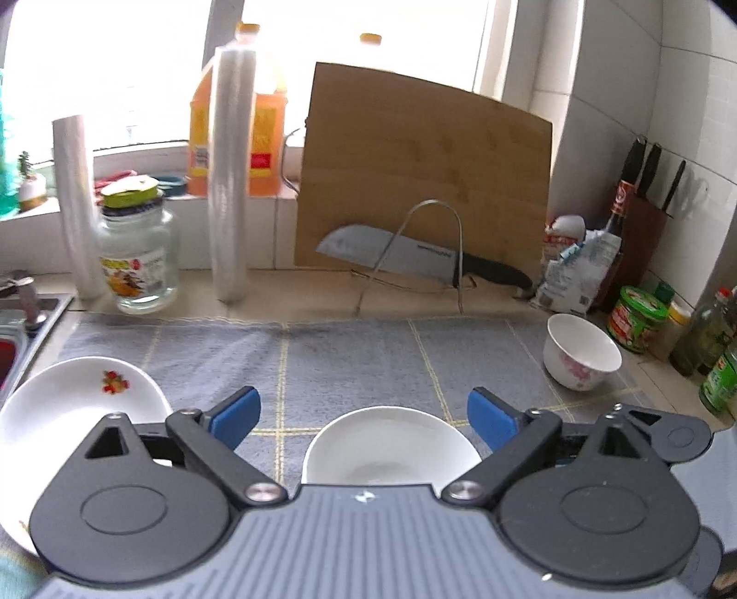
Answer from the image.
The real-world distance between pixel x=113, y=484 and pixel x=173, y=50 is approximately 0.638 m.
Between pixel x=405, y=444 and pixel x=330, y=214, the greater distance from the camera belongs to pixel x=330, y=214.
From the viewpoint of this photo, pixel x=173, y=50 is 0.388 m away.
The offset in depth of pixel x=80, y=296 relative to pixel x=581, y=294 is -0.129 m.
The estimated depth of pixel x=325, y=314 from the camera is 0.416 m.
